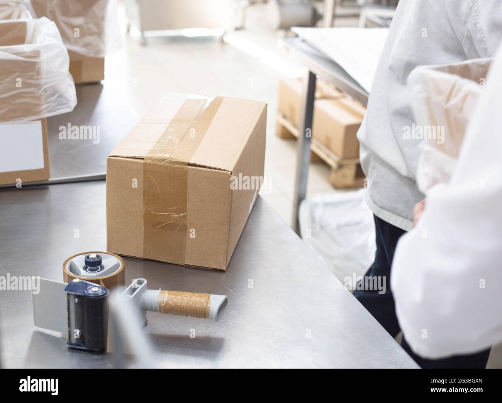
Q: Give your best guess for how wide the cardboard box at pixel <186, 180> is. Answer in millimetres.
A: 251 mm
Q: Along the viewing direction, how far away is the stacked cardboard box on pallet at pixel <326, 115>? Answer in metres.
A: 3.377 m
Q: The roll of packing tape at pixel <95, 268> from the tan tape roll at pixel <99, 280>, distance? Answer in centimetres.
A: 3.5 cm
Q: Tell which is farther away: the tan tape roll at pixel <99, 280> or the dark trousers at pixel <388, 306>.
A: The dark trousers
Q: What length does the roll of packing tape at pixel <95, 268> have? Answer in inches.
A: 3.9 in
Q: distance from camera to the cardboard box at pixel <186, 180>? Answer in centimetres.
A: 135.7 cm
